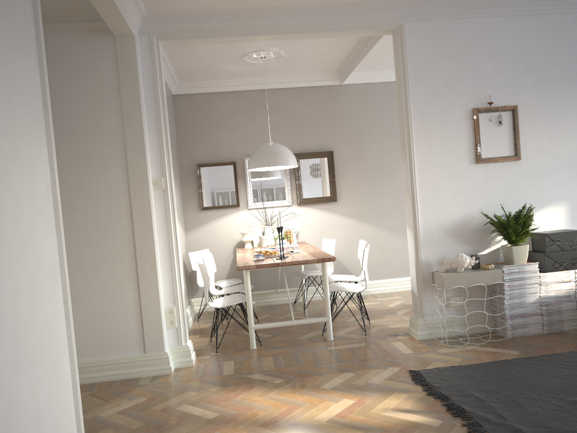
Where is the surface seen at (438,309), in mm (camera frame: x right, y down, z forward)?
(1277, 729, 4266)

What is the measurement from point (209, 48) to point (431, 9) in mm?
2056

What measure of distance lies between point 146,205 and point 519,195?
10.2 feet

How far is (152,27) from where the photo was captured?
3.91 metres

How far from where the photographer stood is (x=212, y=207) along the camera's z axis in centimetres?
613

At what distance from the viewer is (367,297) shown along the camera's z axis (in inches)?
244

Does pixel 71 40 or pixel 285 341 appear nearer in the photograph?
pixel 71 40

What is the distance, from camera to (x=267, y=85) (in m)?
6.13

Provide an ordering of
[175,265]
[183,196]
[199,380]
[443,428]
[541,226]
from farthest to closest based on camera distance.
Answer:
[183,196]
[541,226]
[175,265]
[199,380]
[443,428]

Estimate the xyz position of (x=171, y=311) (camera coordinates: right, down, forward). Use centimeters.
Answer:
(-94, 70, 401)

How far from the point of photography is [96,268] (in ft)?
12.6

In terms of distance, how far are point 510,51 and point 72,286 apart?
13.3 feet

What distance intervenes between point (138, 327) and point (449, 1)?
362cm

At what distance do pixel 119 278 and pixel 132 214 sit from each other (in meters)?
0.51

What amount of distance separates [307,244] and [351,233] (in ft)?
2.74

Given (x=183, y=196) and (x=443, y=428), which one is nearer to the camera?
(x=443, y=428)

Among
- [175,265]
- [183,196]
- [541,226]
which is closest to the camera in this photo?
[175,265]

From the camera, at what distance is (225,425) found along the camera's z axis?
288cm

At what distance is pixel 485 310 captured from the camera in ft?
14.1

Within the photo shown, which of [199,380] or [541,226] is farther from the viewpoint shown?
[541,226]

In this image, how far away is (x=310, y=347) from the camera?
14.0 ft

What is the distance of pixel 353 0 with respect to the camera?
3919 millimetres

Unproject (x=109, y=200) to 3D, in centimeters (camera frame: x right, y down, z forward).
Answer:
(-137, -18, 383)
